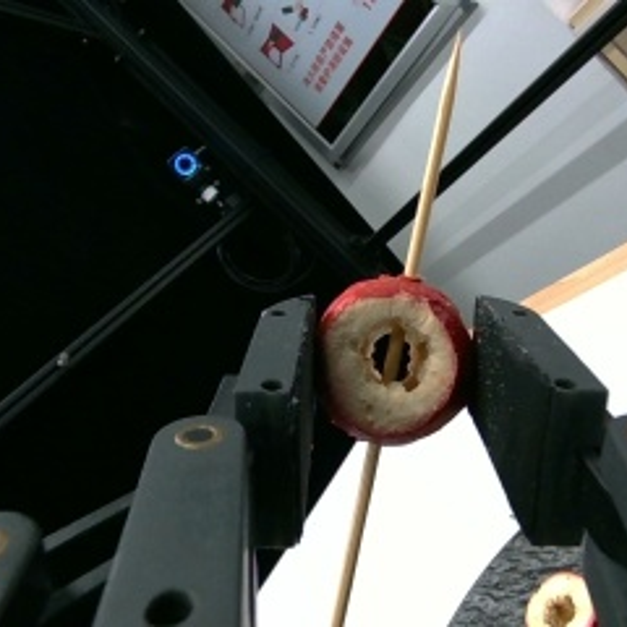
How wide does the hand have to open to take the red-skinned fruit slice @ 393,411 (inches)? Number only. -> 1.1
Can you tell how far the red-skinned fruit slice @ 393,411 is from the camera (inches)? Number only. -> 4.1
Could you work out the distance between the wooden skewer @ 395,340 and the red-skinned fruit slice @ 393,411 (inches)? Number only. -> 0.6
